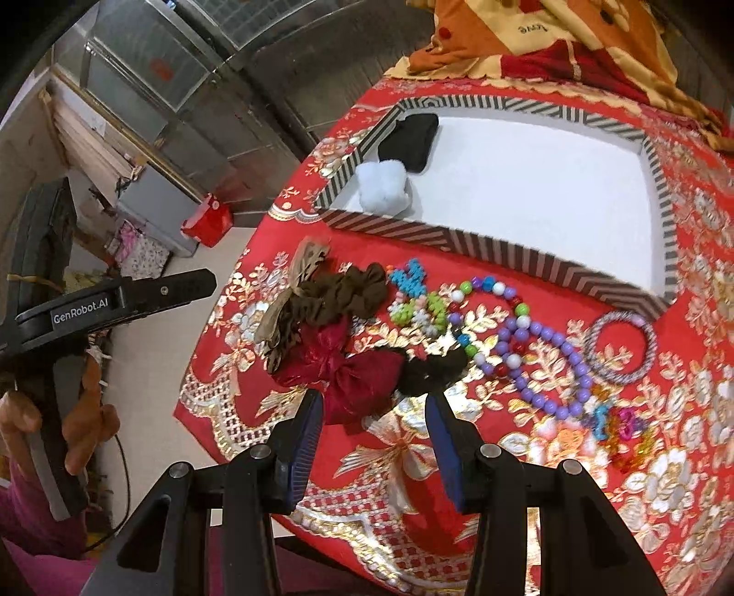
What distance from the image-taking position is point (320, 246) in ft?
0.857

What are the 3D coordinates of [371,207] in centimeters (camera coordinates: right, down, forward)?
(0.1, -10.2, 23.0)

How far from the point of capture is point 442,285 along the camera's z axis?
0.218 metres

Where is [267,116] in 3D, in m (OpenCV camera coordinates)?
(-0.447, -0.906, 0.919)

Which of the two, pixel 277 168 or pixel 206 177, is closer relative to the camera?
pixel 277 168

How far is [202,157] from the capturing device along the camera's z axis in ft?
4.737

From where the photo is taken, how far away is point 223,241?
2113 millimetres

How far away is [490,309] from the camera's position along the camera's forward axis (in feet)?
0.641

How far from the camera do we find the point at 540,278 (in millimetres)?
181

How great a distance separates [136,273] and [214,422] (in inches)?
127.68

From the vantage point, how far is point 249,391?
10.41 inches

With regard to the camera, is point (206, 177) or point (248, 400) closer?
point (248, 400)

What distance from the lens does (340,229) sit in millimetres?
292

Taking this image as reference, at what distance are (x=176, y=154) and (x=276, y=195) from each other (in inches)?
40.23

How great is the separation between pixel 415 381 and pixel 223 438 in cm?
21.8

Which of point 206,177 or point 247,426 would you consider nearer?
point 247,426

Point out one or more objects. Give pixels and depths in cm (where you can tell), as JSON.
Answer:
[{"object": "striped tray", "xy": [504, 247], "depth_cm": 17.2}, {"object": "green-and-white bead bracelet", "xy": [422, 312]}, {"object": "dark red bow", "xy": [353, 372], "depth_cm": 19.9}, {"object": "black scrunchie", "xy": [431, 366], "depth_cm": 18.8}, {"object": "purple bead string", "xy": [545, 361]}]

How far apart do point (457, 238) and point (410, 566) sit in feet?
0.798
